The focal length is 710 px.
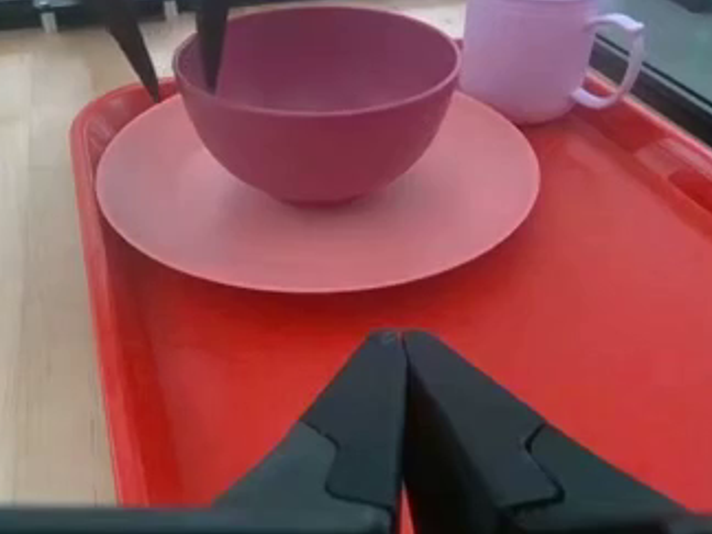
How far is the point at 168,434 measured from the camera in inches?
11.01

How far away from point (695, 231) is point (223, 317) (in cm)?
26.3

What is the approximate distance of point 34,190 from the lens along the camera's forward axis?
418mm

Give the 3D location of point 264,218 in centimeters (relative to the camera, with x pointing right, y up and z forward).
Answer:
(-5.2, 2.7, 39.6)

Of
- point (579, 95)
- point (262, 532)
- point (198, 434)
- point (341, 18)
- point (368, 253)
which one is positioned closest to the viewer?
point (262, 532)

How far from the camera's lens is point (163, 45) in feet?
1.936

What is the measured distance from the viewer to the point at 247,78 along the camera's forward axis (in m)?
0.414

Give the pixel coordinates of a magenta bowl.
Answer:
(317, 108)

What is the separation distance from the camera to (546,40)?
0.445 metres

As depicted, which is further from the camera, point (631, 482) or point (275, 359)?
point (275, 359)

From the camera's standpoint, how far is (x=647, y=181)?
437 mm

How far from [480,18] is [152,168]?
0.760 ft

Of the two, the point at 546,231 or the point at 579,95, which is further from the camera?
the point at 579,95

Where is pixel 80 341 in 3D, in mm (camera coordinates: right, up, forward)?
(-127, -34, 321)

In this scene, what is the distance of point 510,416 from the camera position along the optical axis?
77 millimetres

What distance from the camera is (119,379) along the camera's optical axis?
271 mm

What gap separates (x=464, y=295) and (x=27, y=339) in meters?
0.208

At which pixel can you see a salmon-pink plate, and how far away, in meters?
(313, 220), 0.392 meters

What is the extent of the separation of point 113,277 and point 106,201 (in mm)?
58
